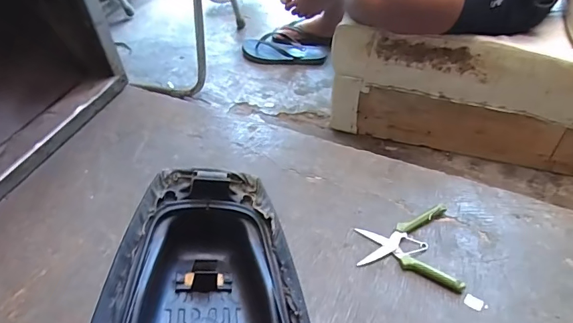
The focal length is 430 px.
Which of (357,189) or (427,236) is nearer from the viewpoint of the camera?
(427,236)

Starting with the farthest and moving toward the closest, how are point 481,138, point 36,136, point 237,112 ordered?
point 237,112 > point 481,138 > point 36,136

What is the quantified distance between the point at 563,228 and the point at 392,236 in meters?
0.283

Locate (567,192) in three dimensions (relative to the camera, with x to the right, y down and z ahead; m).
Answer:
(0.599, 0.066, 0.913)

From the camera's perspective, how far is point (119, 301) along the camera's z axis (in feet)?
1.639

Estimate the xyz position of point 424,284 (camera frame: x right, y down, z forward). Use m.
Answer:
(0.209, 0.186, 0.648)

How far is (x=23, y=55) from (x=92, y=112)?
16.9cm

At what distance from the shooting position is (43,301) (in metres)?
0.647

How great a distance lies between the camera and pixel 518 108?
0.873 metres

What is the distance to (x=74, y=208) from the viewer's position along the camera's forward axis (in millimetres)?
769

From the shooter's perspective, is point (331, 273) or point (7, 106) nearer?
point (331, 273)

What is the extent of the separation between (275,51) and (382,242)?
80.6cm

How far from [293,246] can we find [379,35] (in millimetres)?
478

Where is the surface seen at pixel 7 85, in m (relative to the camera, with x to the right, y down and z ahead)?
(-0.562, -0.153, 0.863)

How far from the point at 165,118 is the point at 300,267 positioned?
1.496ft

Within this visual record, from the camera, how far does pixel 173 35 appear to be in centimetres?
145.2

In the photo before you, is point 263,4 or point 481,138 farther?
point 263,4

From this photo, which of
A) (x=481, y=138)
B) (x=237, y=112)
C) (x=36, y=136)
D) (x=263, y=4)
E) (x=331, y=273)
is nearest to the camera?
(x=331, y=273)

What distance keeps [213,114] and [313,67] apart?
0.451 meters

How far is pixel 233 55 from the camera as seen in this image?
1.320 metres

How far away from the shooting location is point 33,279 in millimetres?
668

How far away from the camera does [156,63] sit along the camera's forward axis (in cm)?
133.7

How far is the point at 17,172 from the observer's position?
2.636 feet
